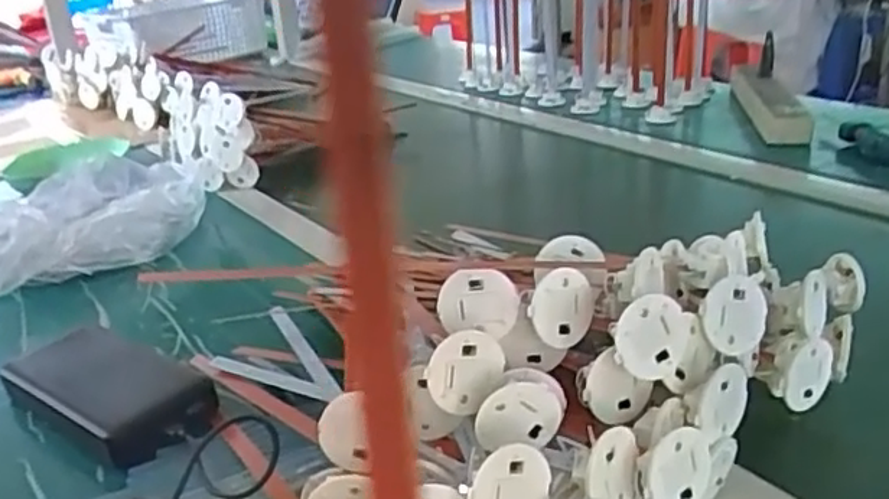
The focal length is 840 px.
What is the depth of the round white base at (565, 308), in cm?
41.1
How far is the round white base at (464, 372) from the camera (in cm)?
38.4
